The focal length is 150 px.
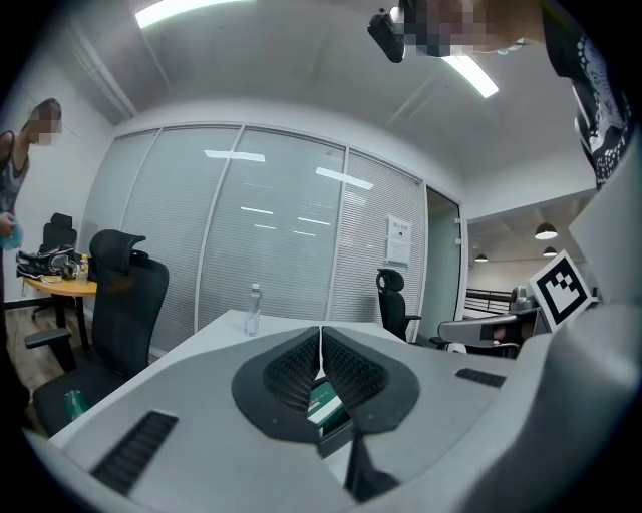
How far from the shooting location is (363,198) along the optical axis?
55.08 inches

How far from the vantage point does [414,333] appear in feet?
4.63

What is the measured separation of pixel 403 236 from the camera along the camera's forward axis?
57.69 inches

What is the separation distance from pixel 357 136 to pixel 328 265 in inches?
59.52

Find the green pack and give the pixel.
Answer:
(326, 407)

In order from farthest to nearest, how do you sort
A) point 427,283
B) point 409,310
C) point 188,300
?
1. point 427,283
2. point 409,310
3. point 188,300

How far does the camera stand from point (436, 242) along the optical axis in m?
1.95

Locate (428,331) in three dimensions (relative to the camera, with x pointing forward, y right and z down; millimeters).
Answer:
(1835, 1646, 1154)

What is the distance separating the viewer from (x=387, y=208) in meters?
1.45

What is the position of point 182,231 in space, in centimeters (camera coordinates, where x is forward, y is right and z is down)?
(101.5, -115.3, -19.0)

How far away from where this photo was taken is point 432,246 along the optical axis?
195.3 cm

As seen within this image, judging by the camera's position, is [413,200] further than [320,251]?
Yes

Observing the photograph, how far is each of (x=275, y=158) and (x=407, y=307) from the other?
1987mm

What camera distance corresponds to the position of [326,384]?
0.896 ft

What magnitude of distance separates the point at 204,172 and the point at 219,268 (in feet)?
2.91

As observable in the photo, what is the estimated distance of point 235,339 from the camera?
0.53m

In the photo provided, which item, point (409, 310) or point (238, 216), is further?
point (409, 310)

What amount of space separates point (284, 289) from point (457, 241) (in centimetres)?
247.3
